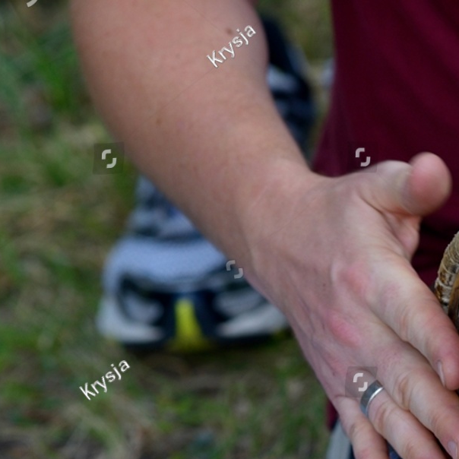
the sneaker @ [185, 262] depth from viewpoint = 1.095 m.
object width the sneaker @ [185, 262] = 0.126 m.
